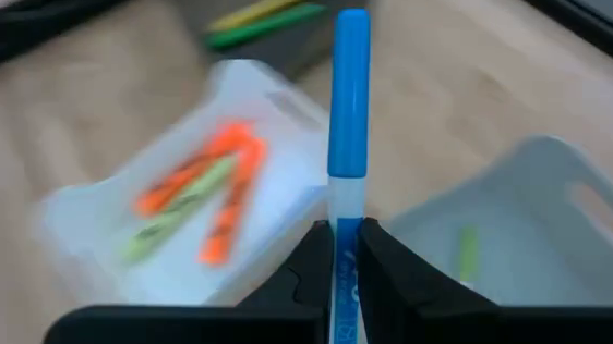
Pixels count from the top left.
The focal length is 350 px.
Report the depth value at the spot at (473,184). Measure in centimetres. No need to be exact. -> It's about 30 cm away.
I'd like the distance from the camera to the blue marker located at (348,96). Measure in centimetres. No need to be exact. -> About 9 cm from the camera.
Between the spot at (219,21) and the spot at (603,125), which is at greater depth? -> The spot at (219,21) is the farther one.
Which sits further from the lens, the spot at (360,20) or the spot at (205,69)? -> Farther: the spot at (205,69)
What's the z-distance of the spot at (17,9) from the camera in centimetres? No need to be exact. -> 43 cm, roughly.
